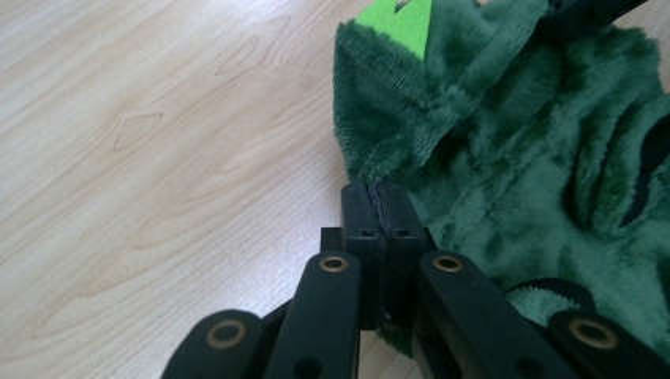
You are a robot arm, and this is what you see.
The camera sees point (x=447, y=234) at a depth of 11.9 cm.
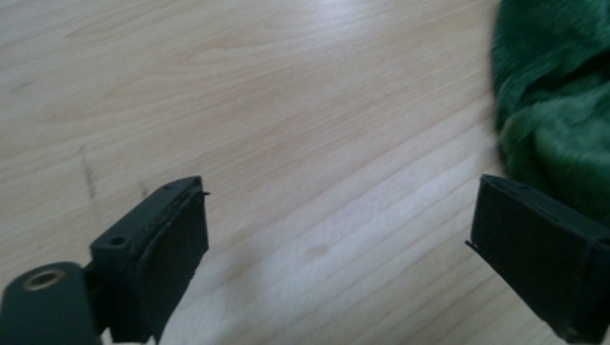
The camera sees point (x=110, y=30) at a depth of 17.8 cm.
